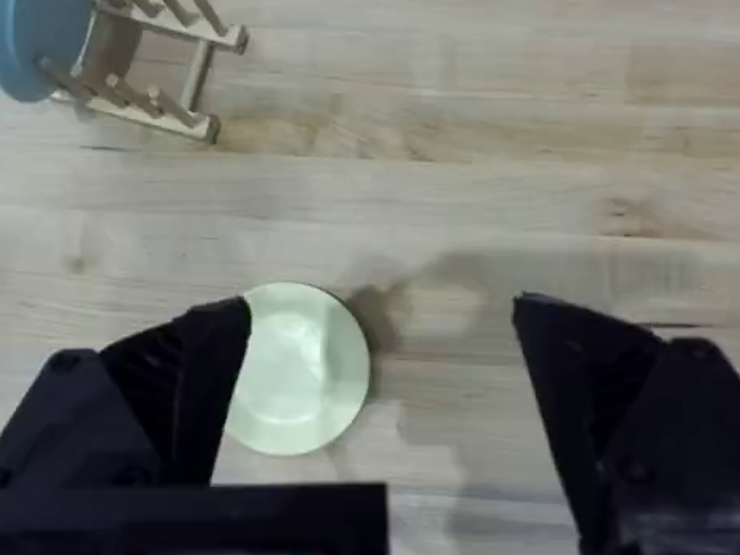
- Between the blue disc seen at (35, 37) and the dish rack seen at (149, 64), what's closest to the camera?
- the blue disc
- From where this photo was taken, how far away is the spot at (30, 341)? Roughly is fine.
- 411 millimetres
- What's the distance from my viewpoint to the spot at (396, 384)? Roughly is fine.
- 393 millimetres
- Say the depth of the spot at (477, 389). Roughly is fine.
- 389 millimetres
